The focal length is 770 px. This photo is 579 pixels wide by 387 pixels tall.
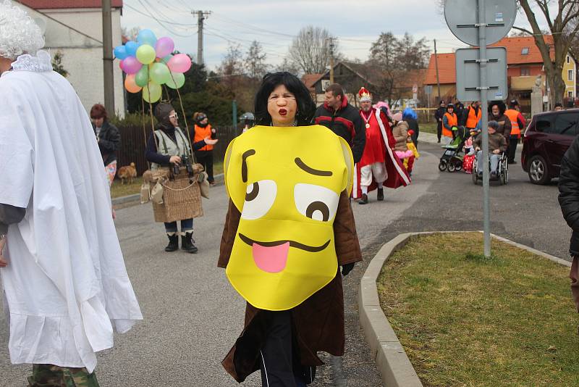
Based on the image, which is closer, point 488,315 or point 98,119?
point 488,315

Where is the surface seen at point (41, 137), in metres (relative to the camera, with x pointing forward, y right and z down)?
(3.53, -1.14, -0.26)

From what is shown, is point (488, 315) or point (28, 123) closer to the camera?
point (28, 123)

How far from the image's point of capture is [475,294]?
21.0ft

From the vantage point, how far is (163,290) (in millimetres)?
7637

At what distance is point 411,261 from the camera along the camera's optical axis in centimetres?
803

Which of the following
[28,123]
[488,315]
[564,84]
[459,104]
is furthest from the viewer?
[564,84]

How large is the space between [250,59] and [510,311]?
56234 mm

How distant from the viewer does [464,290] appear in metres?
6.55

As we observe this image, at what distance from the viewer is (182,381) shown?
16.1 feet

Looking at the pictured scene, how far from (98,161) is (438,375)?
2277 millimetres

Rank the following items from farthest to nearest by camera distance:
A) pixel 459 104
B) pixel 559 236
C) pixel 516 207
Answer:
pixel 459 104
pixel 516 207
pixel 559 236

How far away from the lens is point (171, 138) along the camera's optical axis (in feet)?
30.7

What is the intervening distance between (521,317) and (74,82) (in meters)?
32.3

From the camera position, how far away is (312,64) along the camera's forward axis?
77188 millimetres

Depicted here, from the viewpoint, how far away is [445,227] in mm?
11062

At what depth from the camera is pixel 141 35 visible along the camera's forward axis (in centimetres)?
1048

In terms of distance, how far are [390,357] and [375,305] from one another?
51.1 inches

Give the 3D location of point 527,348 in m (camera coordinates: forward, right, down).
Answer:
(4.95, 1.53, 1.00)

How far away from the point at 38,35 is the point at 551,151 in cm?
1482

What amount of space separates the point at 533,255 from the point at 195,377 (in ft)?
15.2

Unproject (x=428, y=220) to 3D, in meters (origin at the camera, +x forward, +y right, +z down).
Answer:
(11.88, 2.15, 0.42)
